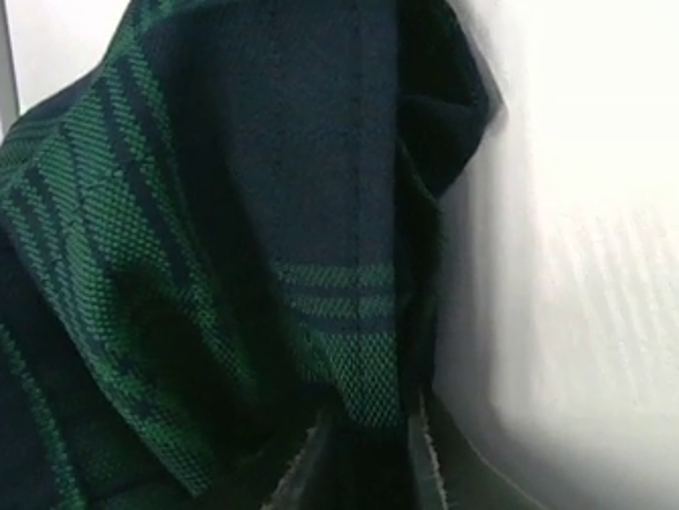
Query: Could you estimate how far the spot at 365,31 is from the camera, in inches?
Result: 5.3
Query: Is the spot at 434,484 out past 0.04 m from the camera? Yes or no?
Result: yes
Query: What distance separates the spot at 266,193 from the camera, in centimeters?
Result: 13.6
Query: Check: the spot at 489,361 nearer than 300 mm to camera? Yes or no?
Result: yes
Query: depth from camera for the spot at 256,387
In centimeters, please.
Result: 13.5
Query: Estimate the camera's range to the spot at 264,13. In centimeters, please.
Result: 14.0
